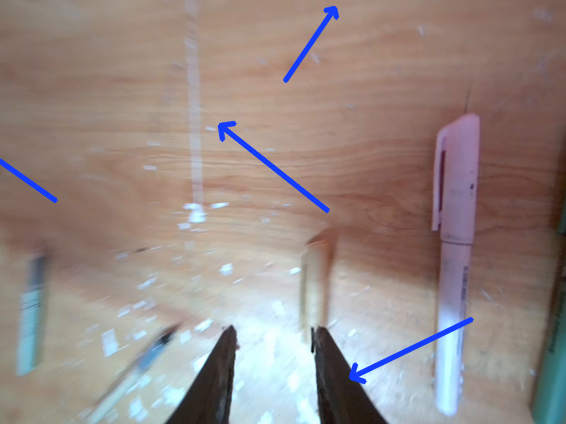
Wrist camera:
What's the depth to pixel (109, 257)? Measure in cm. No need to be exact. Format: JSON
{"value_cm": 21}
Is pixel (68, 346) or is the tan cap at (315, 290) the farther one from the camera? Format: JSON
{"value": "pixel (68, 346)"}
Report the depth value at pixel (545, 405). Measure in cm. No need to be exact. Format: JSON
{"value_cm": 12}
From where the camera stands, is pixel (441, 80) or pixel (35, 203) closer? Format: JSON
{"value": "pixel (441, 80)"}
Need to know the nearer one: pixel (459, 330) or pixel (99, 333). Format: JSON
{"value": "pixel (459, 330)"}
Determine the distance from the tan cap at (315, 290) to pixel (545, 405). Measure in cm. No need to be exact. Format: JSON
{"value_cm": 11}
